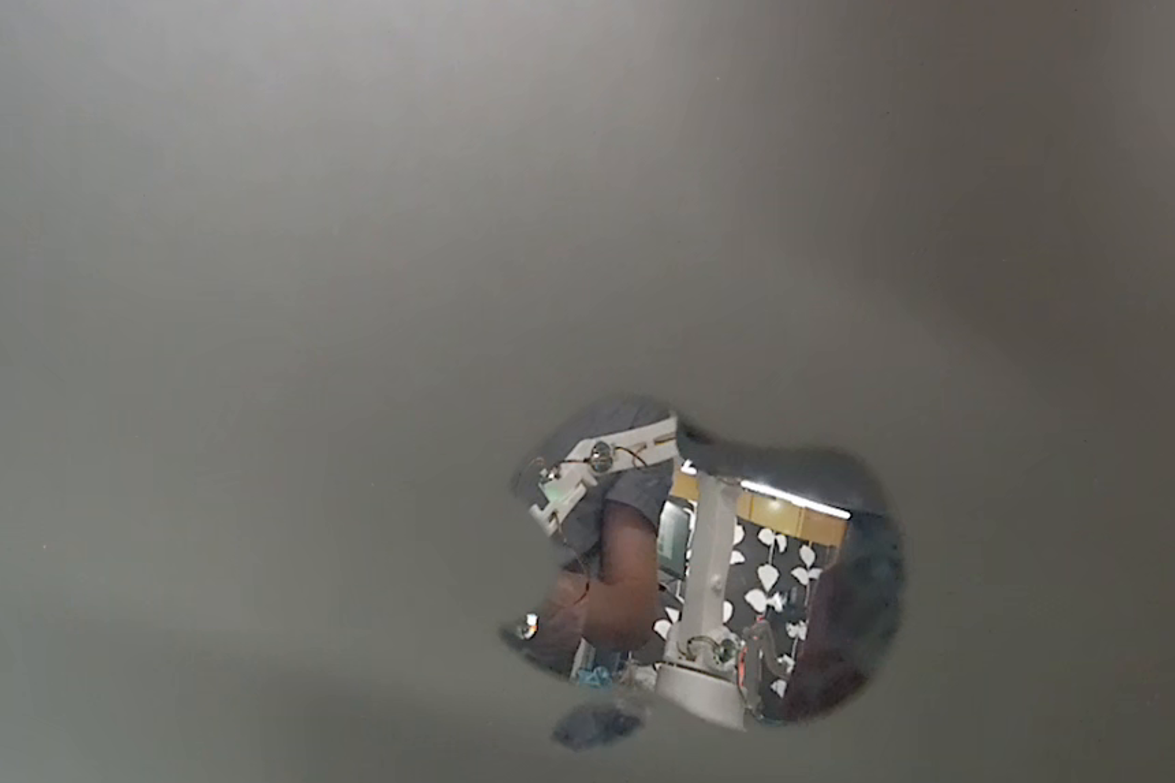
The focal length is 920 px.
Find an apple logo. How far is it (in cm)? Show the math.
Pixel: (724, 592)
Endpoints: (556, 569), (902, 588)
Size in pixels = √((902 − 556)² + (588 − 569)²) = 347 px
Real size ≈ 3.0 cm
Distance from the camera = focal length × real size / size in pixels = 920 × 3.0 / 347 = 8.0 cm
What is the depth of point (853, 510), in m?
0.075
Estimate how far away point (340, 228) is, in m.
0.068
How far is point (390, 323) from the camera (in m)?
0.072
